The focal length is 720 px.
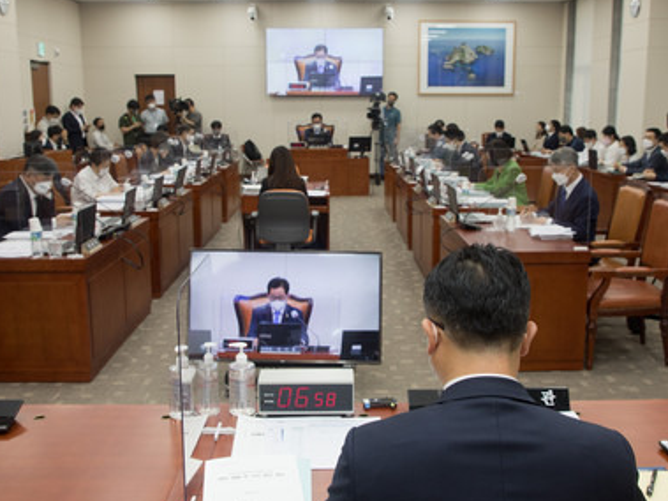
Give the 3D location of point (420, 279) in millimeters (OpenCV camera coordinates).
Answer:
(801, 269, 6623)

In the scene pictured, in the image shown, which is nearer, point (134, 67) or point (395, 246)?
point (395, 246)

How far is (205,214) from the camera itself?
8103mm

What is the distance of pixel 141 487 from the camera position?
180cm

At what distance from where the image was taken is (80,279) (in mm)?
4103

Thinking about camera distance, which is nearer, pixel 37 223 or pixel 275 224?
pixel 37 223

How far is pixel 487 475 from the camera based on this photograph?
3.42ft

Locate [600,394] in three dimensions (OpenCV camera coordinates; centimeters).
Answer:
(152, 82, 406)

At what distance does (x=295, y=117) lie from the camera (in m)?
14.8

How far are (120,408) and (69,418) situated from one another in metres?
0.15

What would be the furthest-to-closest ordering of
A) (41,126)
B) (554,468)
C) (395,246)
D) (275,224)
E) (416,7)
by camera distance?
1. (416,7)
2. (41,126)
3. (395,246)
4. (275,224)
5. (554,468)

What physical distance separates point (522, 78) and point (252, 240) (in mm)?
9726

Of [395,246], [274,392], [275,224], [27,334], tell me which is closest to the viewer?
[274,392]

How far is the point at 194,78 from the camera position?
14.8m

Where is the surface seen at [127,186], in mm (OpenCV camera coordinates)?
(-1839, -575, 6434)

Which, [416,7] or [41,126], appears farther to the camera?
[416,7]

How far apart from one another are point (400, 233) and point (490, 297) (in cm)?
756

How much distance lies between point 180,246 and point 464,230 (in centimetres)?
303

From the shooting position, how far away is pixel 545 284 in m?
4.28

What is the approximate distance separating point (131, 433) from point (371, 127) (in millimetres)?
12988

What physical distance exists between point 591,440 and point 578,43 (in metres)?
14.6

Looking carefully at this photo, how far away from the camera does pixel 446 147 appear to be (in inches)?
340

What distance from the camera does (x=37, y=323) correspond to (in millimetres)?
4175
